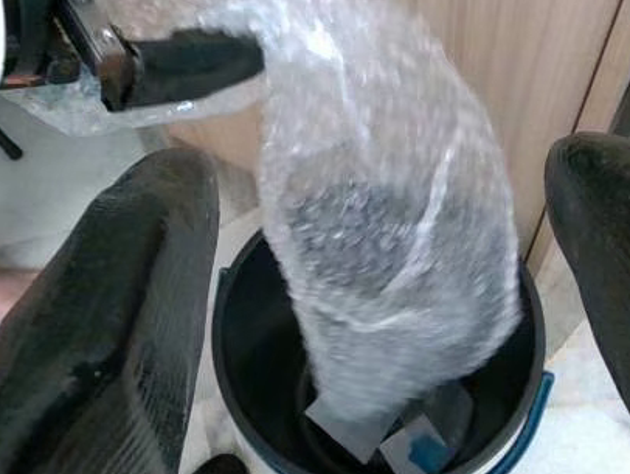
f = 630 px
**Question:** Compare the depth of the spot at (120, 191) and the spot at (86, 66). Which is farther?
**Answer:** spot at (86, 66)

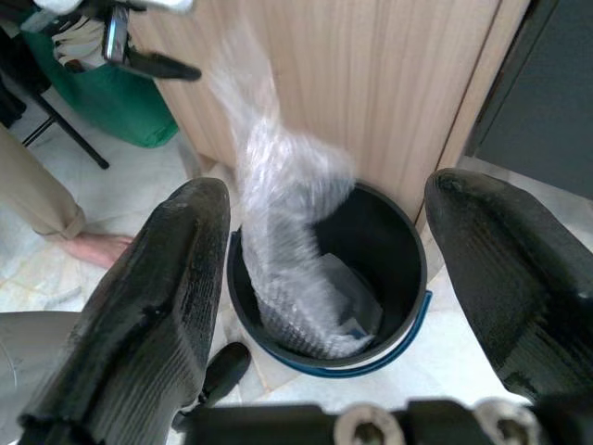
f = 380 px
**Question:** Compare the depth of the spot at (523, 274) and the spot at (460, 57). Which is farther?
**Answer:** spot at (460, 57)

